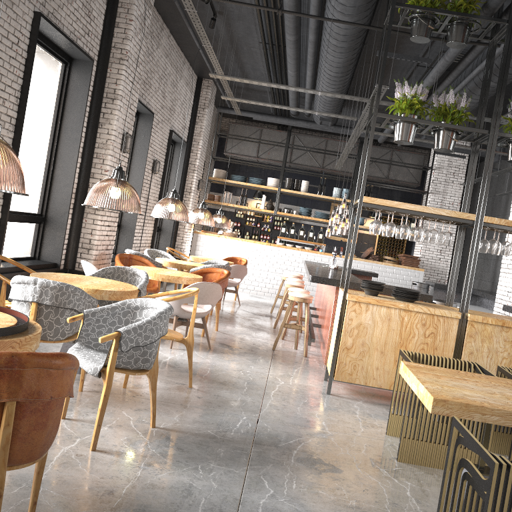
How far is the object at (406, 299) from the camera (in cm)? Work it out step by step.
Opposite edges: (393, 296), (418, 298)
Real span: about 26.7 cm
Span in pixels = sqrt((418 - 393)^2 + (298 - 296)^2) = 25 px
Focal length: about 590 px
Distance from the camera = focal length * real span / span in pixels = 590 * 26.7 / 25 = 630.1 cm
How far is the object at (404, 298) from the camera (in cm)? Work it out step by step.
Opposite edges: (392, 296), (419, 299)
Real span: about 27.6 cm
Span in pixels = sqrt((419 - 392)^2 + (299 - 296)^2) = 27 px
Distance from the camera = focal length * real span / span in pixels = 590 * 27.6 / 27 = 603.1 cm
